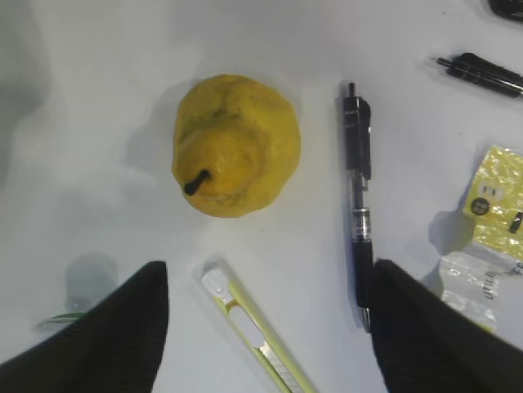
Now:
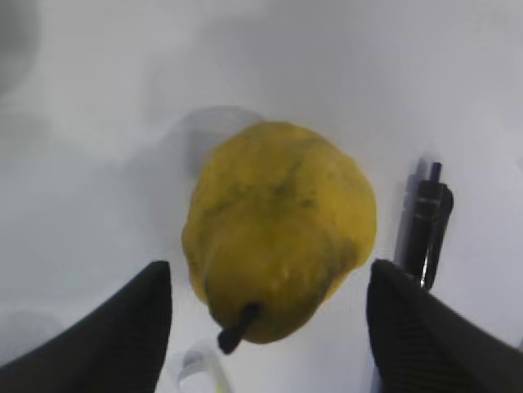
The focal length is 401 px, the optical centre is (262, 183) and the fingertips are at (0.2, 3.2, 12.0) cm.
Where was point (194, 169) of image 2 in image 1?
[172, 125]
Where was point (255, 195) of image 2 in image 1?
[203, 120]
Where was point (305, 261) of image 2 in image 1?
[237, 150]
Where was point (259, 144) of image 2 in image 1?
[202, 90]
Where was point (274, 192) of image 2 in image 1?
[214, 115]
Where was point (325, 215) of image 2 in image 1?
[250, 123]
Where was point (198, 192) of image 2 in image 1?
[175, 136]
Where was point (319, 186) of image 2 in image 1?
[242, 104]
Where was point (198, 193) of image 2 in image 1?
[175, 136]
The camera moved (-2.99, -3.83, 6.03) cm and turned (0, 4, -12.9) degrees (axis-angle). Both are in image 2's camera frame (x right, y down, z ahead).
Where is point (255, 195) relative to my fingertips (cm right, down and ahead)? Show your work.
Same point in image 1: (203, 120)
Lens distortion: small
With the camera's turn undone = (203, 120) rotated by (0, -4, 12.9) degrees = (190, 104)
Shift in y = 104 - 195 = -91 px
Pixels from centre = 104 - 183 = -79 px
Depth = (focal length * move down - pixels from centre * move ahead) / shift = (401 * (-3.83) - (-79) * 6.03) / (-91) = (-1535.83 - (-476.37)) / (-91) = -1059.46 / (-91) = 11.6 cm
Right of the camera = (x - centre x) * depth / focal length = (255 - 262) * 11.6 / 401 = -0.2 cm
Down from the camera = (y - centre y) * depth / focal length = (195 - 183) * 11.6 / 401 = 0.3 cm
From the fingertips = (right, down, depth) - fingertips = (-0.2, 0.3, 11.6) - (0.2, 3.2, 12.0) = (-0.4, -2.9, -0.4) cm
Is that point where the fingertips would close? no
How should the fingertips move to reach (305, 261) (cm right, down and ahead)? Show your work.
Same point in image 1: (237, 150)
Lens distortion: small
With the camera's turn undone = (237, 150) rotated by (0, -4, 12.9) degrees = (217, 142)
Shift in y = 142 - 261 = -119 px
Pixels from centre = 142 - 183 = -41 px
Depth = (focal length * move down - pixels from centre * move ahead) / shift = (401 * (-3.83) - (-41) * 6.03) / (-119) = (-1535.83 - (-247.23)) / (-119) = -1288.6 / (-119) = 10.8 cm
Right of the camera = (x - centre x) * depth / focal length = (305 - 262) * 10.8 / 401 = 1.2 cm
Down from the camera = (y - centre y) * depth / focal length = (261 - 183) * 10.8 / 401 = 2.1 cm
From the fingertips = (right, down, depth) - fingertips = (1.2, 2.1, 10.8) - (0.2, 3.2, 12.0) = (1.0, -1.1, -1.2) cm
Is that point where the fingertips would close? maybe
